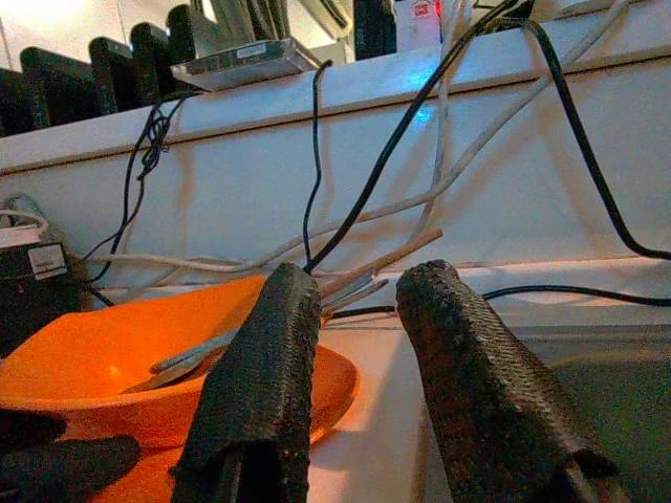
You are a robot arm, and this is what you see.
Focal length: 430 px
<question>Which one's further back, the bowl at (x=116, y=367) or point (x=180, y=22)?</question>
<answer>Point (x=180, y=22).</answer>
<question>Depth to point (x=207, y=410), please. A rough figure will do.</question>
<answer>62 mm.</answer>
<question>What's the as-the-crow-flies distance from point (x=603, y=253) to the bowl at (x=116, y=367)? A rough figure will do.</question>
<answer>387 mm.</answer>
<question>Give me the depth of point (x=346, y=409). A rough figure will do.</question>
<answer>221 mm.</answer>
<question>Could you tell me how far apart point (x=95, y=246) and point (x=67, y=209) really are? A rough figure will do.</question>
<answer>60 mm.</answer>
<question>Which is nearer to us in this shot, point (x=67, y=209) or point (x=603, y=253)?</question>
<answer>Point (x=603, y=253).</answer>
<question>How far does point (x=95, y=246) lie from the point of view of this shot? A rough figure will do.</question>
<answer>486 mm.</answer>
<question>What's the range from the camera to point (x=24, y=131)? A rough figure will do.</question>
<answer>555 mm.</answer>
